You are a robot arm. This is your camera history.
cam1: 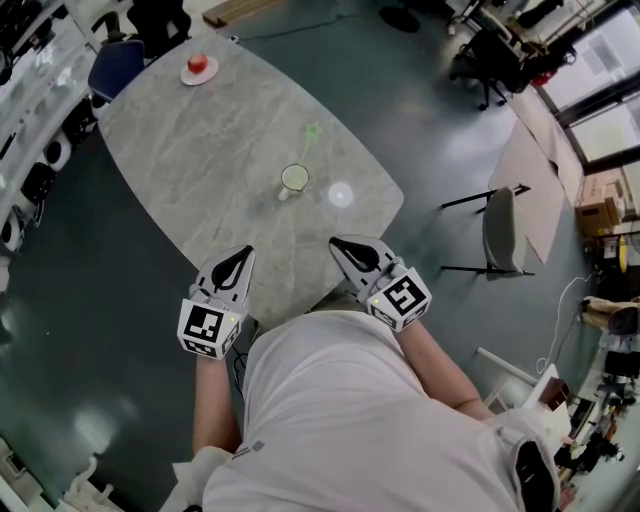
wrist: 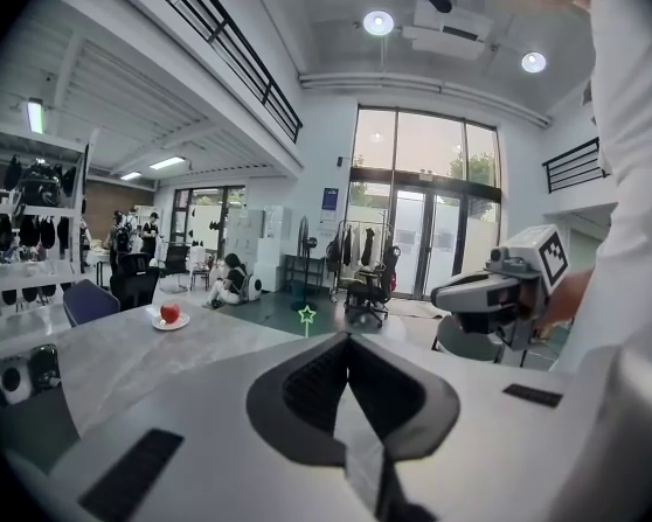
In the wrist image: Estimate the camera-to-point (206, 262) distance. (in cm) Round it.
417 cm
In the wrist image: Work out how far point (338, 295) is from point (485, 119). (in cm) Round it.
540 cm
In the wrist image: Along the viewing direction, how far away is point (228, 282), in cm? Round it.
273 cm
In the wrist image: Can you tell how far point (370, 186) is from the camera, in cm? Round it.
346 cm
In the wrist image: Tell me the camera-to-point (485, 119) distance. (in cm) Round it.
241 cm
